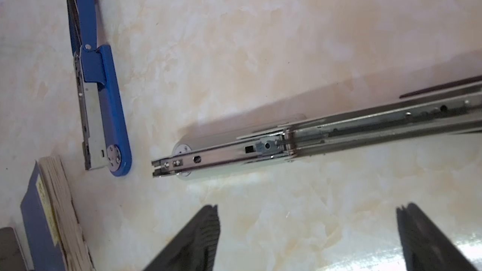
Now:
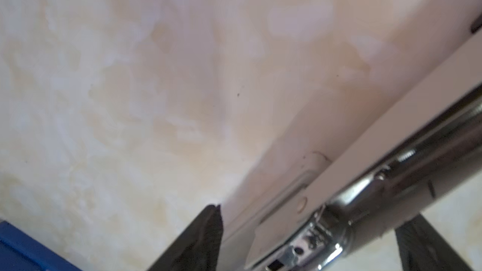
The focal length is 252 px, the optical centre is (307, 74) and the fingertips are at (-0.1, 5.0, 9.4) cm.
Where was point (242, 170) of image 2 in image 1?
[262, 102]
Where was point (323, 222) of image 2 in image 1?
[286, 137]
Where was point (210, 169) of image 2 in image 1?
[246, 90]
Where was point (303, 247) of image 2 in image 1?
[270, 145]
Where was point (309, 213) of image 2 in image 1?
[282, 126]
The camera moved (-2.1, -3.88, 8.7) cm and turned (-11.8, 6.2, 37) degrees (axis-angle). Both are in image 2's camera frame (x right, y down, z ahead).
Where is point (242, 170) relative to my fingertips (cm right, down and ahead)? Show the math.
In image 1: (262, 102)
Lens distortion: small
With the camera's turn undone = (262, 102) rotated by (11.8, -6.2, -37) degrees = (246, 84)
Parallax in y = 84 - 170 = -86 px
Pixels from centre = 84 - 74 = 10 px
Depth = (focal length * move down - pixels from centre * move ahead) / parallax = (252 * (-3.88) - 10 * 8.7) / (-86) = (-977.76 - 87) / (-86) = -1064.76 / (-86) = 12.4 cm
Right of the camera ≈ -3.1 cm
Down from the camera ≈ 4.4 cm
Offset = (right, down, depth) - fingertips = (-3.1, 4.4, 12.4) - (-0.1, 5.0, 9.4) = (-3.0, -0.6, 3.0) cm
Is that point where the fingertips would close? no
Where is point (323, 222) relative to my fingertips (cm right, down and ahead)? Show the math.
In image 1: (286, 137)
Lens distortion: small
With the camera's turn undone = (286, 137) rotated by (11.8, -6.2, -37) degrees = (286, 96)
Parallax in y = 96 - 222 = -126 px
Pixels from centre = 96 - 74 = 22 px
Depth = (focal length * move down - pixels from centre * move ahead) / parallax = (252 * (-3.88) - 22 * 8.7) / (-126) = (-977.76 - 191.4) / (-126) = -1169.16 / (-126) = 9.3 cm
Right of the camera ≈ 0.6 cm
Down from the camera ≈ 5.1 cm
Offset = (right, down, depth) - fingertips = (0.6, 5.1, 9.3) - (-0.1, 5.0, 9.4) = (0.7, 0.1, -0.1) cm
Is that point where the fingertips would close? yes
